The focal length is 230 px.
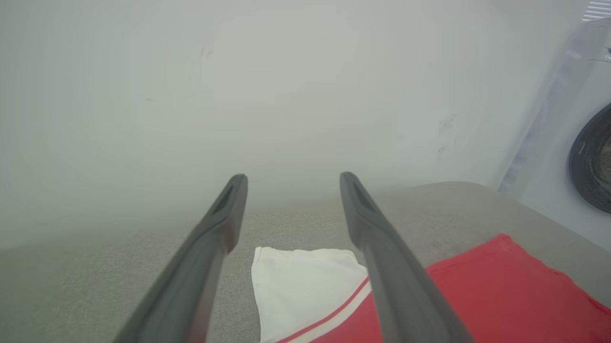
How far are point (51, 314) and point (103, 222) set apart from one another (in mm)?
339

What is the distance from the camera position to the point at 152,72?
0.420m

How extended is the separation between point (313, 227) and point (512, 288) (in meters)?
0.283

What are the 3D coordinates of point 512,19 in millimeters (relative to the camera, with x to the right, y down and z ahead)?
(637, -443, 680)

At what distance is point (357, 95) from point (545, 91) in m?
0.871

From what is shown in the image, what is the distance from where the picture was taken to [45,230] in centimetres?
46.6

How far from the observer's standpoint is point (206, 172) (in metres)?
0.536

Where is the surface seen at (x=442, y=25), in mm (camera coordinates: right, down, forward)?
(359, -364, 599)

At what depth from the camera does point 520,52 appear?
0.755m

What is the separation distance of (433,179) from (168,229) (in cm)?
84.6

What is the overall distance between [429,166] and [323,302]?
70.9cm

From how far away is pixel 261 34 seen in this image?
0.458 m

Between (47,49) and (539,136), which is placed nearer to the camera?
(47,49)

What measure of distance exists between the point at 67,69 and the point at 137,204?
287mm

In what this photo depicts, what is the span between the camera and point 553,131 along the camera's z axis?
835mm

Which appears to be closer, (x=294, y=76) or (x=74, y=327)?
(x=74, y=327)

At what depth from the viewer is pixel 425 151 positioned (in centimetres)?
77.6

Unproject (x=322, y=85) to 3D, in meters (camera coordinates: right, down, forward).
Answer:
(0.042, -0.184, 0.548)

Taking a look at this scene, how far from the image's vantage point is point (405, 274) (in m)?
0.060

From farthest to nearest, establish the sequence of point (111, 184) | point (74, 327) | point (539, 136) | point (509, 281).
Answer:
point (539, 136) → point (111, 184) → point (509, 281) → point (74, 327)

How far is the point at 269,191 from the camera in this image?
61.8 cm

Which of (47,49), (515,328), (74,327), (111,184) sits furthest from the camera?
(111,184)

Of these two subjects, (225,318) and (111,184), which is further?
(111,184)
